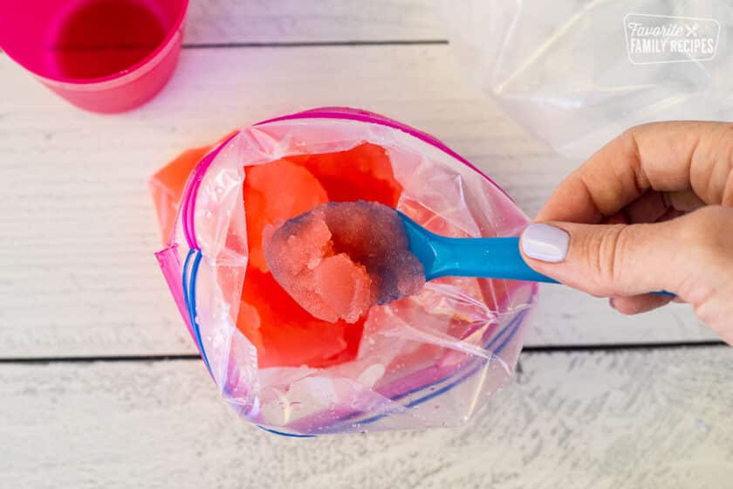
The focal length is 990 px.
In this image, is the plastic zip-top bag @ 300,346 over 270 mm away from the camera? Format: JSON
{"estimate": true}

Looking at this photo, what's the depth of the scoop of pink slush (millimeters)? Format: JSON
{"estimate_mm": 337}

How far does the blue plastic spoon lie from the point of view of this shot (millimeters)? Format: JSON
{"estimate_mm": 343}

Camera-to-point at 628,166 range (millimeters)? Format: JSON
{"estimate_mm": 343}

What's the range from the camera to the point at 661,148 (millimeters)? Format: JSON
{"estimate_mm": 334}

Distance of the point at 119,34 from the lens (millimeters)? Format: JSON
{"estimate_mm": 406}

How far is the scoop of pink slush @ 343,258 located from the plastic zip-top bag @ 300,346 (millimeters)? Format: JSON
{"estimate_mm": 48}

